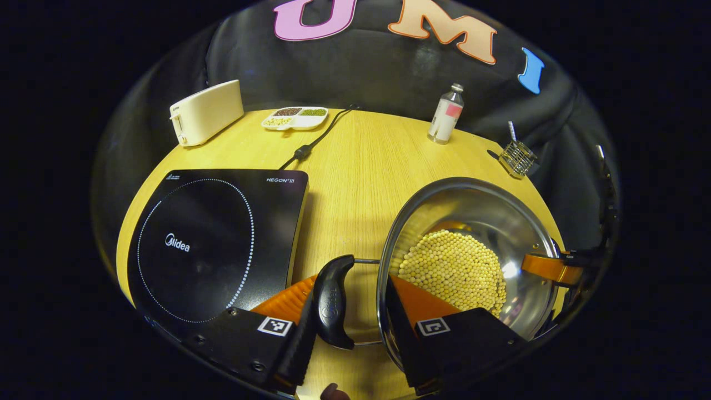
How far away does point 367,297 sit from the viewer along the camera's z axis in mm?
155

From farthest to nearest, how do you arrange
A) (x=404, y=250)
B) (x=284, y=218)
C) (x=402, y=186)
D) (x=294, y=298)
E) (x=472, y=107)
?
1. (x=472, y=107)
2. (x=402, y=186)
3. (x=404, y=250)
4. (x=284, y=218)
5. (x=294, y=298)

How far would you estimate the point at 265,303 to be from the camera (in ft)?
0.277

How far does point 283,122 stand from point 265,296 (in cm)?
38.8

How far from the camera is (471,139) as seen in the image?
1.462 ft

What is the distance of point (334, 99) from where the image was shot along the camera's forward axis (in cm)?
46.5

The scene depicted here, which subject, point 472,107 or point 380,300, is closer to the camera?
point 380,300

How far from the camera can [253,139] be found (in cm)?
32.5

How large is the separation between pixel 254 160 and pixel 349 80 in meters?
0.384

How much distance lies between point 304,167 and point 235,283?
21.9 cm

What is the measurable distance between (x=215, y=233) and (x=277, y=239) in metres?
0.071

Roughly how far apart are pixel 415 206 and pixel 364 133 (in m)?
0.292

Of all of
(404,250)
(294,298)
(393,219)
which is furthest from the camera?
(393,219)

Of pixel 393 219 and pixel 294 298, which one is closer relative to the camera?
pixel 294 298

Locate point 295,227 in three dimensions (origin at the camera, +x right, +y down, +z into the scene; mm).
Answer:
(-54, 23, 151)

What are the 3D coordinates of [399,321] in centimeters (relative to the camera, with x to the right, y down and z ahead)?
(2.4, 7.3, 7.6)

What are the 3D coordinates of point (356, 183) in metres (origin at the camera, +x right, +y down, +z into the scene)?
(0.001, -0.036, 0.262)

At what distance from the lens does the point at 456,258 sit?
18.2cm

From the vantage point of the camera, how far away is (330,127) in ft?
1.213

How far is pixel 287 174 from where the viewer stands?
0.631 ft

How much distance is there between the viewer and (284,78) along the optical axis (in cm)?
39.5

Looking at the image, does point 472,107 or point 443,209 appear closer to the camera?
point 443,209

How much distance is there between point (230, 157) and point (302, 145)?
0.157 m
